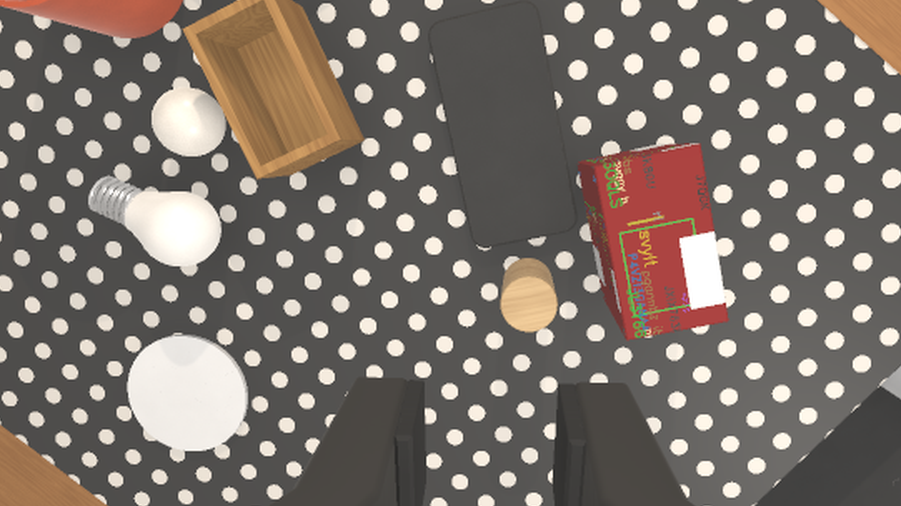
<question>How far do I shift left or right to line up with the bin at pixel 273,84? Round it. Reply in plain English.</question>
<answer>To line the gripper up with the bin, it needs to move 14 cm left.</answer>
<question>Sideways move to line up with point 667,418, please. Round it. Reply in plain English.</question>
<answer>Lining my fingers up with point 667,418 takes a sideways move of 12 cm right.</answer>
<question>how do i move the hand so it points straight at the ball, left/right and up/down
Round it. Reply in plain English.</question>
<answer>You point straight at the ball after moving 18 cm left and 1 cm up.</answer>
<question>Please say if the box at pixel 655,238 is on the left or right of the tool. Reply in plain English.</question>
<answer>To line up with the box, the gripper must shift right.</answer>
<question>Distance from the jaw tips to the box along the approach axis? Round it. Reply in plain English.</question>
<answer>The remaining forward travel before the fingers are even with the box is 22 cm.</answer>
<question>How much does the wrist need to advance for the fingertips to be even with the coaster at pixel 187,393? Round it. Reply in plain English.</question>
<answer>The approach depth from the fingertips to the coaster is about 31 cm.</answer>
<question>Along the direction of approach, how far does the bin lie ahead of the tips? Round it. Reply in plain English.</question>
<answer>Ignoring sideways offset, the bin is ahead of the fingertips along the approach axis by 34 cm.</answer>
